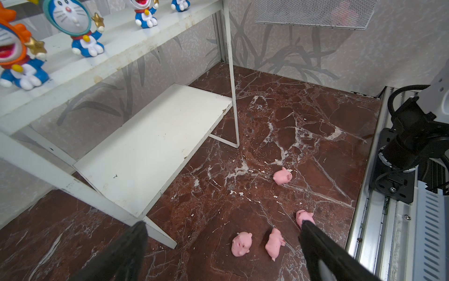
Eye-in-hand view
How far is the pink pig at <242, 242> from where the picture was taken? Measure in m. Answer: 0.301 m
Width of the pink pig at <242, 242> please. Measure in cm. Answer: 3.6 cm
